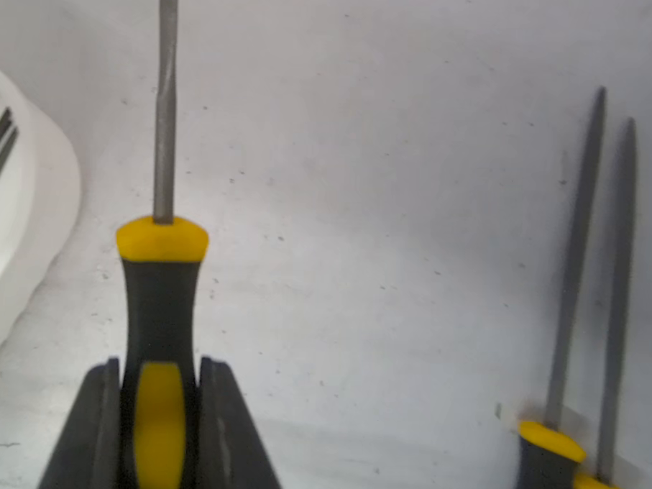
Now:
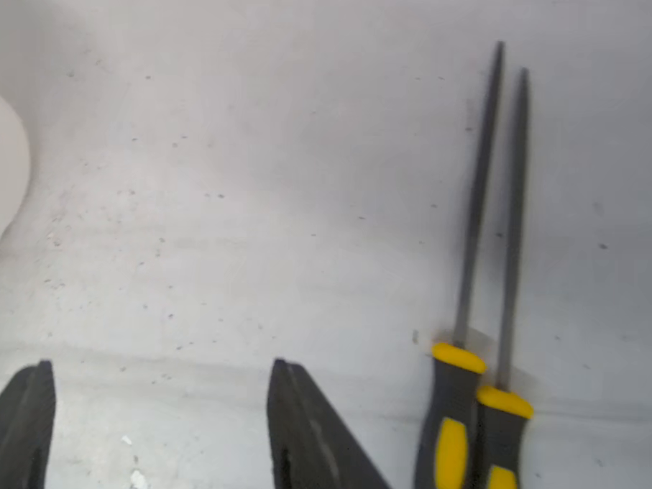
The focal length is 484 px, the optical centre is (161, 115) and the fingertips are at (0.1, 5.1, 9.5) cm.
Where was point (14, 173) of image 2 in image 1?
[64, 202]
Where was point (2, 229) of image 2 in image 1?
[50, 258]
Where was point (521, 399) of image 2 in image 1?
out of view
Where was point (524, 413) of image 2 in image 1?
out of view
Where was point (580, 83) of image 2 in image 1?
out of view
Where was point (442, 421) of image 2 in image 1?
out of view
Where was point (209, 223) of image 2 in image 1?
[268, 266]
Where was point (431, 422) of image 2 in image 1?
out of view
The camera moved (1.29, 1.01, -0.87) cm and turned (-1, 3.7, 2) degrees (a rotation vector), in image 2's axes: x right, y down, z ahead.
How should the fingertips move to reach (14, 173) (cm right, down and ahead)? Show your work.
Same point in image 1: (64, 202)
Lens distortion: small
Corrected for the turn = (64, 202) rotated by (1, -3.7, -2) degrees = (34, 198)
Shift in y = 198 - 173 = 25 px
Pixels from centre = 198 - 115 = 83 px
Depth = (focal length · move down - pixels from centre · move ahead) / shift = (484 · 1.01 - 83 · (-0.87)) / 25 = (488.84 - (-72.21)) / 25 = 561.05 / 25 = 22.4 cm
Right of the camera ≈ -6.8 cm
Down from the camera ≈ 2.5 cm
From the fingertips = (right, down, depth) - fingertips = (-6.8, 2.5, 22.4) - (0.1, 5.1, 9.5) = (-6.9, -2.6, 12.9) cm
Between the fingers? no
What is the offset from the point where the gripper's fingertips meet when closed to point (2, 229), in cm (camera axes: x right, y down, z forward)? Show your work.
Same point in image 1: (50, 258)
Lens distortion: small
Corrected for the turn = (50, 258) rotated by (1, -3.7, -2) degrees = (22, 256)
Shift in y = 256 - 229 = 27 px
Pixels from centre = 256 - 115 = 141 px
Depth = (focal length · move down - pixels from centre · move ahead) / shift = (484 · 1.01 - 141 · (-0.87)) / 27 = (488.84 - (-122.67)) / 27 = 611.51 / 27 = 22.6 cm
Right of the camera ≈ -7.5 cm
Down from the camera ≈ 5.0 cm
From the fingertips = (right, down, depth) - fingertips = (-7.5, 5.0, 22.6) - (0.1, 5.1, 9.5) = (-7.6, -0.1, 13.1) cm
Between the fingers? no
